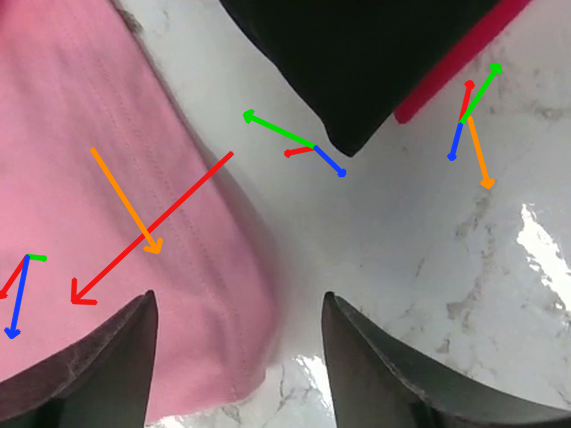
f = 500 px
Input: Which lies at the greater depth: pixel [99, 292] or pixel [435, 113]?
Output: Pixel [99, 292], it's more distant.
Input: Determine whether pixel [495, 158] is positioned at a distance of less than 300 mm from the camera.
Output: Yes.
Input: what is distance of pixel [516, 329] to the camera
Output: Approximately 151 mm.
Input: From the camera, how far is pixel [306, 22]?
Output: Estimated at 122 mm.
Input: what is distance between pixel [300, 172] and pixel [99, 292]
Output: 96 mm or so.
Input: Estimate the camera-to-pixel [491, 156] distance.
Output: About 151 mm from the camera.
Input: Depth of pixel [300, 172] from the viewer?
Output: The depth is 168 mm.
